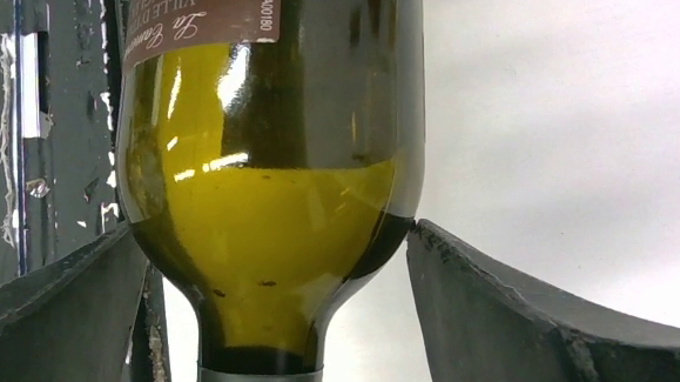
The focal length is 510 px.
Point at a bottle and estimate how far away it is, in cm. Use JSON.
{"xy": [270, 134], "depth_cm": 9.4}
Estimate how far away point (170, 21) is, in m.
0.101
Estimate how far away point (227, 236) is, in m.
0.097
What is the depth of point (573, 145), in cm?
22.3
